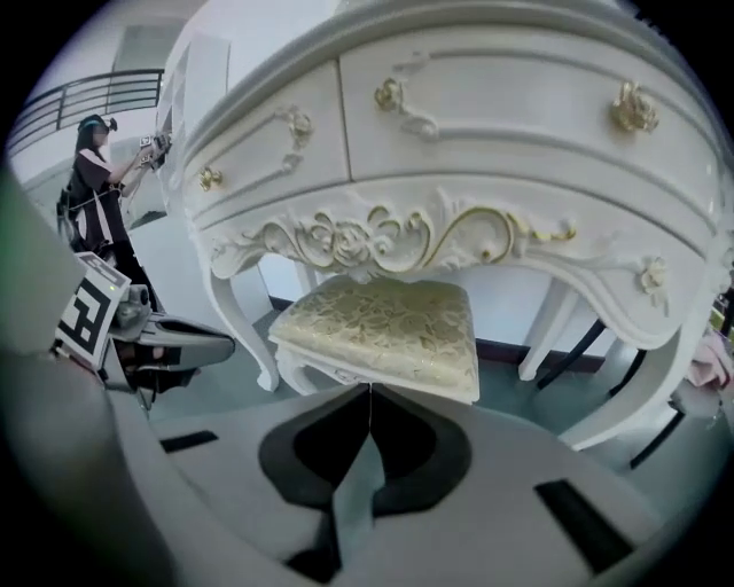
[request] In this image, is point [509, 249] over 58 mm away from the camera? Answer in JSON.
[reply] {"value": true}
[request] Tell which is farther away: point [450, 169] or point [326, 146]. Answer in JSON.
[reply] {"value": "point [326, 146]"}
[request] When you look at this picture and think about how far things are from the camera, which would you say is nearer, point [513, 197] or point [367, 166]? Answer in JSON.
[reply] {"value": "point [513, 197]"}
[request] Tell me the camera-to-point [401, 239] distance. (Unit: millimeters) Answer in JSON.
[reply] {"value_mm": 127}
